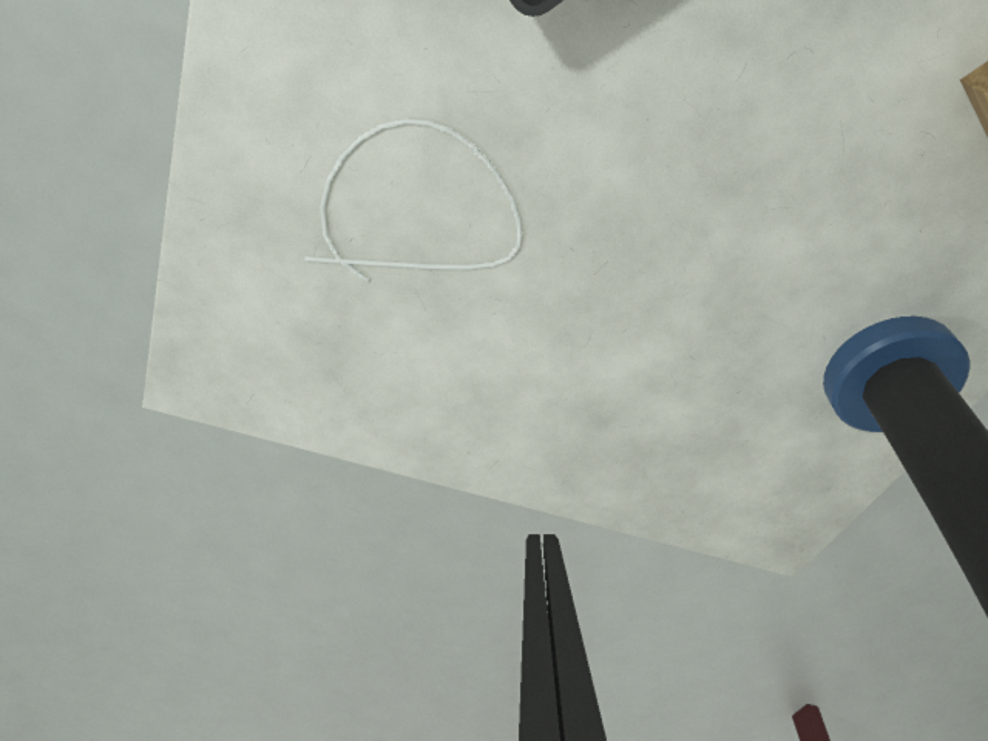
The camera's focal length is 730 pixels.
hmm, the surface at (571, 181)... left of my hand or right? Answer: From what I can see, right.
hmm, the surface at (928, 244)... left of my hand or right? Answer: From what I can see, right.
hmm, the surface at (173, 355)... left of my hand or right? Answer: From what I can see, left.
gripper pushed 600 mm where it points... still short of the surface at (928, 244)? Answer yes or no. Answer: no
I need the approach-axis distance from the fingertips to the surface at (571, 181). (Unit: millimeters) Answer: Still 311 mm.
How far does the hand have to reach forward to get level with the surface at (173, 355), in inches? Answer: That'd be 13 in.
